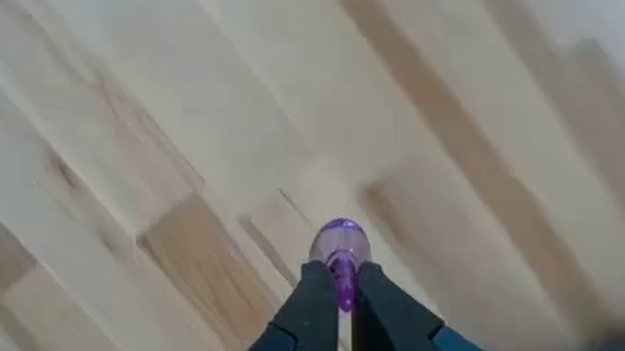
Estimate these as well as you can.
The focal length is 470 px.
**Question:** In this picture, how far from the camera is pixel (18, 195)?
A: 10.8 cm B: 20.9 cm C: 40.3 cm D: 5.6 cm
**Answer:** B

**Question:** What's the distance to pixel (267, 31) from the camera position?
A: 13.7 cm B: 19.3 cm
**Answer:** B

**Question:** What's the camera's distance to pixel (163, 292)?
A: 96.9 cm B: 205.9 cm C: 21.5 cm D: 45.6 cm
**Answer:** C

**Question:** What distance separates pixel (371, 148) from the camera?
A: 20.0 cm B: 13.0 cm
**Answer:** A

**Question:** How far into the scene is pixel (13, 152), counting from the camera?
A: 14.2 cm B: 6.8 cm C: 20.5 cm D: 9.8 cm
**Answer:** C

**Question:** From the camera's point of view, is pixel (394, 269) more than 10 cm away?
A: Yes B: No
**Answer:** A

